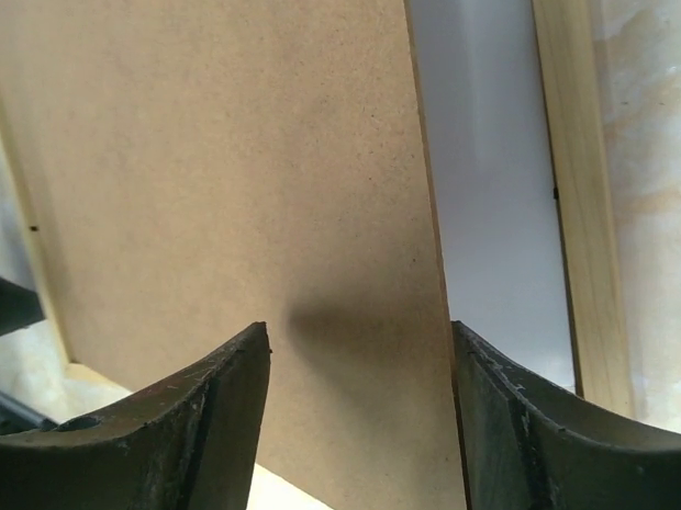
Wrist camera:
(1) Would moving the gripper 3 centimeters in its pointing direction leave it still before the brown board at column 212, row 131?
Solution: yes
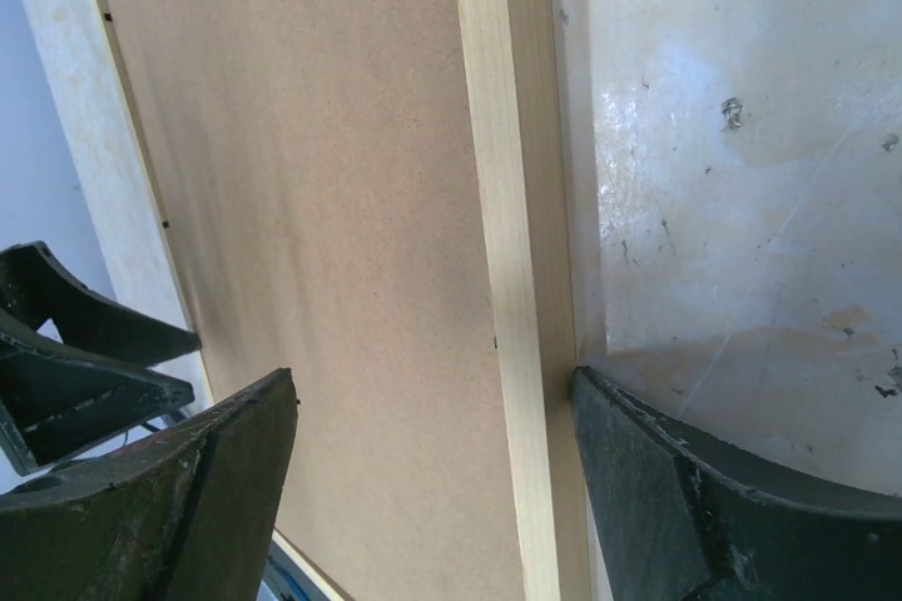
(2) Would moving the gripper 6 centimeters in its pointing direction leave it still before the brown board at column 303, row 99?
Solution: yes
